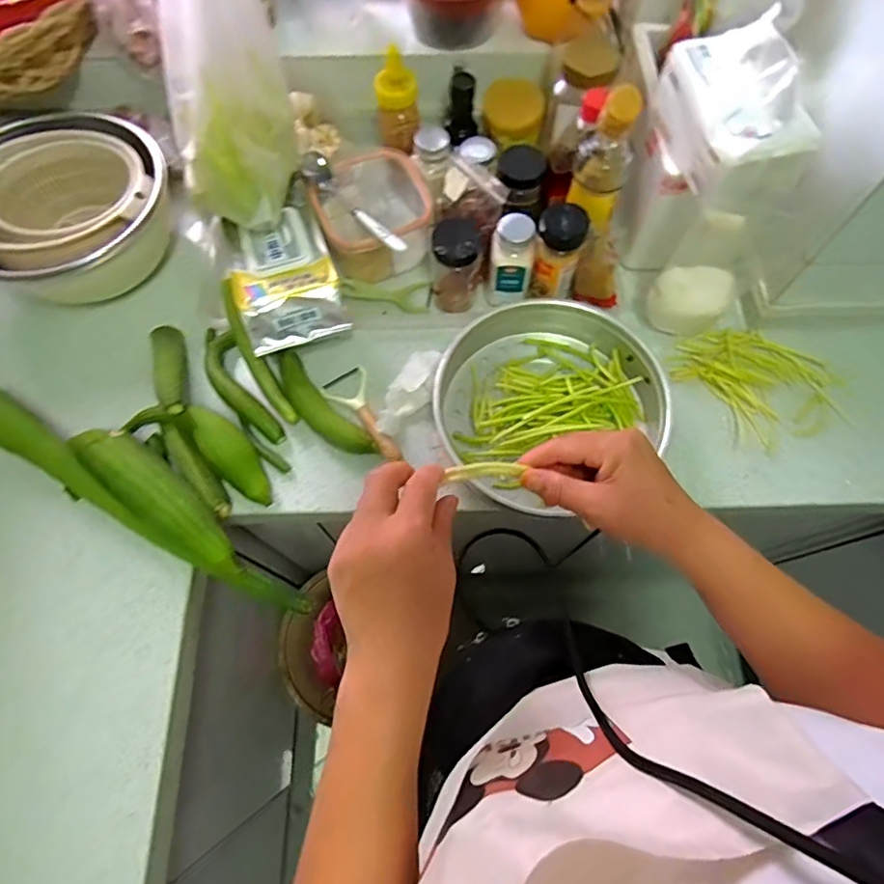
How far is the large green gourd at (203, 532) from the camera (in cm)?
58.6
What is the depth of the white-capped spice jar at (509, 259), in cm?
67.3
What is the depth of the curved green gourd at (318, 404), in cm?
65.3
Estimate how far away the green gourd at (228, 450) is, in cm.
62.3
